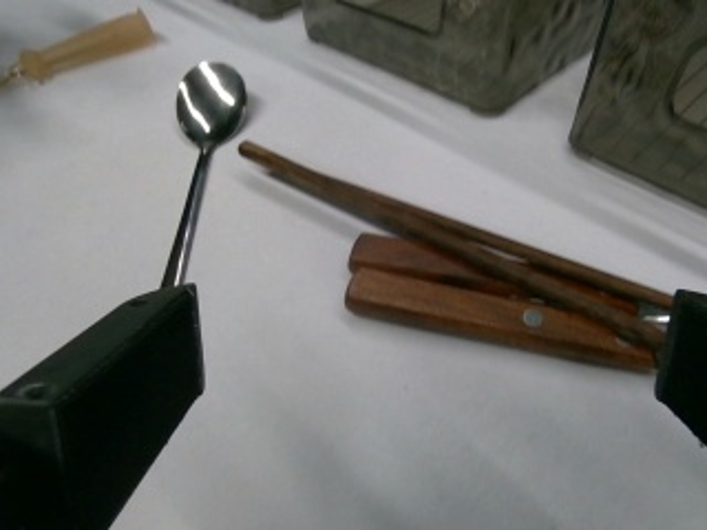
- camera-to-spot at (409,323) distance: 162 millimetres
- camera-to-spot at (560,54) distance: 242 millimetres
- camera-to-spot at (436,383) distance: 147 millimetres
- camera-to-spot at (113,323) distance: 73 millimetres
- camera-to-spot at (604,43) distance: 174 millimetres
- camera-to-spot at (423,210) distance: 181 millimetres
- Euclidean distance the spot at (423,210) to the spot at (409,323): 45 millimetres
